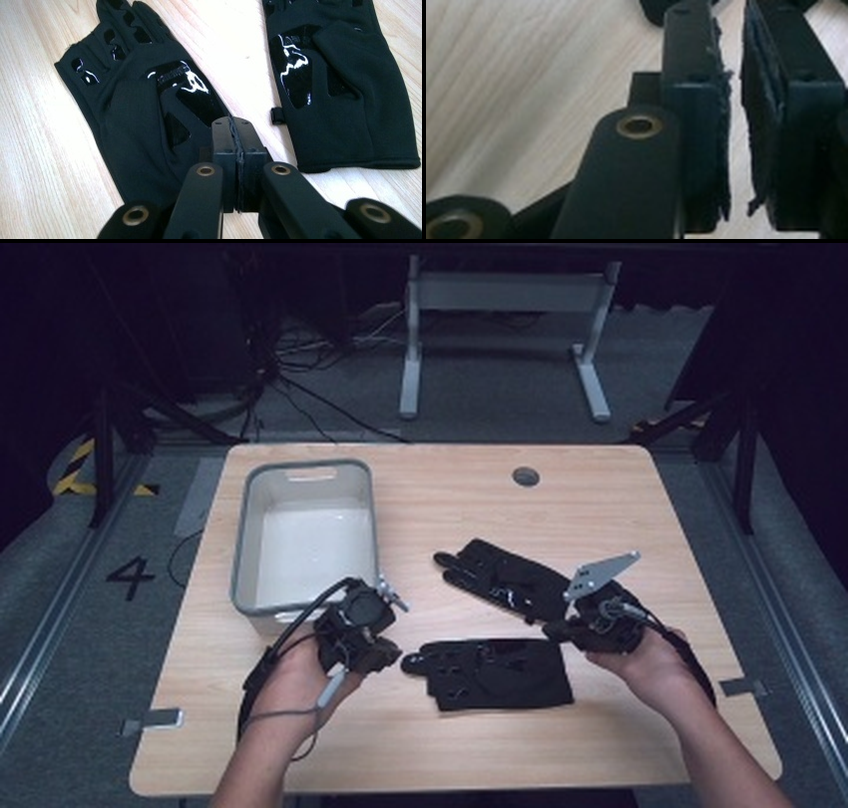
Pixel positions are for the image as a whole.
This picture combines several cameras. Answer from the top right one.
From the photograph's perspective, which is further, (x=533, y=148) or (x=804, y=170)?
(x=533, y=148)

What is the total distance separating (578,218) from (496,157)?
13.3cm

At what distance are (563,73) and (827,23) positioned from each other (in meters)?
0.096

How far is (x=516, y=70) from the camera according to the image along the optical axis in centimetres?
19.0

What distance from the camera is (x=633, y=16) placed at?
0.189 meters

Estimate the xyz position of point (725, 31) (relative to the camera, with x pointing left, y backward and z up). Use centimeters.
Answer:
(-3.2, -19.0, 3.2)

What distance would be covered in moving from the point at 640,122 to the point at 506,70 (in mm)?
118

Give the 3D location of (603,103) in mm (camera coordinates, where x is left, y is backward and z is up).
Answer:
(11, -190, 6)

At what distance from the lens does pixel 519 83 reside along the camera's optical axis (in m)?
0.190

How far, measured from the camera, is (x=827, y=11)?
0.620 feet

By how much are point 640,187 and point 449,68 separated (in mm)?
140

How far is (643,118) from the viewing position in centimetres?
8.2

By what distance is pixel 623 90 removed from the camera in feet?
0.622

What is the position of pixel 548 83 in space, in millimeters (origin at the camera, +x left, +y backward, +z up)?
(30, -190, 13)

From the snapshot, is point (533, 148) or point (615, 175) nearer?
point (615, 175)

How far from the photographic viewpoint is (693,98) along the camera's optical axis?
0.280ft

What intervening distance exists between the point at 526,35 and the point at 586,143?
0.042 m

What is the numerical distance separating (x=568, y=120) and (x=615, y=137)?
11.4 centimetres

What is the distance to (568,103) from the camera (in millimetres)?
190

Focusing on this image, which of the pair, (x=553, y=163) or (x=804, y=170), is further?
(x=553, y=163)

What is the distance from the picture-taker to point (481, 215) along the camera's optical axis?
6.6 cm
